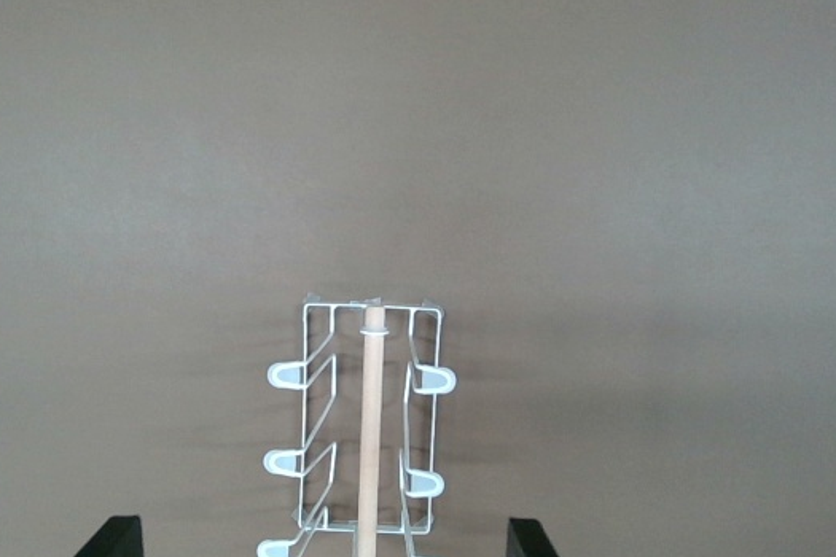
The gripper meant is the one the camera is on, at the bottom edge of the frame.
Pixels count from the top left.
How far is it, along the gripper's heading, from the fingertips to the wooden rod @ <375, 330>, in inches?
I'd say 10.6 in.
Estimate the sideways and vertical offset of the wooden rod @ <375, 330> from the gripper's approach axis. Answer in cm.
It's 1.8 cm to the right and 3.3 cm up.
